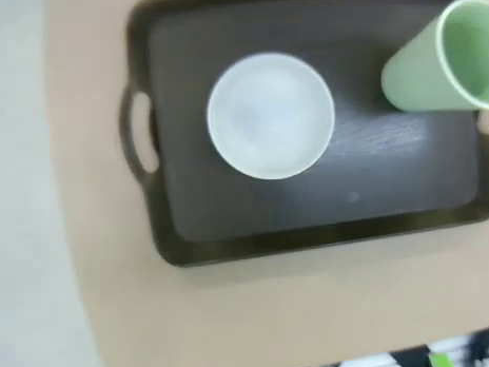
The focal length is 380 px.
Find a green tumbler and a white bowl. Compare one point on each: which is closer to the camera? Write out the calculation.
Green tumbler: pixel (469, 61), depth: about 30.7 cm
White bowl: pixel (271, 110), depth: about 37.3 cm
Compare the depths: 30.7 < 37.3
Closer to the camera: green tumbler
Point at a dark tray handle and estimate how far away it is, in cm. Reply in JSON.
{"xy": [132, 159], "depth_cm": 37.1}
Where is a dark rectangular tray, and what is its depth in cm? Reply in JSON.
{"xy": [397, 172], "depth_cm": 43.7}
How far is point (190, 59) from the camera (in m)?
0.36
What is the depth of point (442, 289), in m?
0.50
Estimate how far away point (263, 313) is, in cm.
44.2
